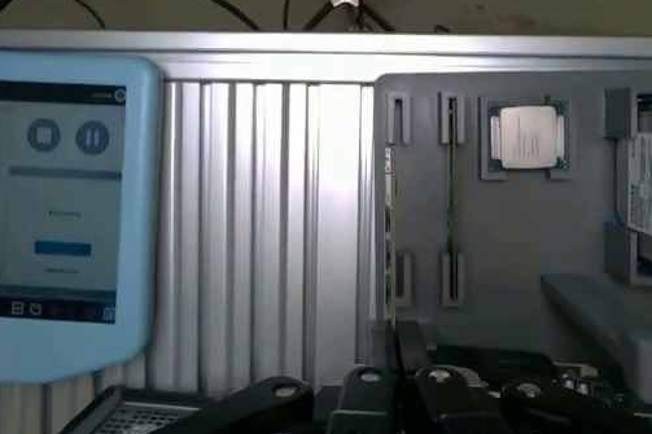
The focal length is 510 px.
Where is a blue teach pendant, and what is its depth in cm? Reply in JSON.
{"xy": [43, 217], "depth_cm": 35.2}
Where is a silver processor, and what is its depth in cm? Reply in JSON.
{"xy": [524, 139], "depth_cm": 34.7}
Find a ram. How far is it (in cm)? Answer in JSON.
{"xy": [451, 197], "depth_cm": 35.9}
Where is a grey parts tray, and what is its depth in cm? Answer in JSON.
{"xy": [521, 257], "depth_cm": 36.1}
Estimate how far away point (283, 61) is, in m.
0.376
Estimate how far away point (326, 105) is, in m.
0.374
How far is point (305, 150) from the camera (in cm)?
37.5
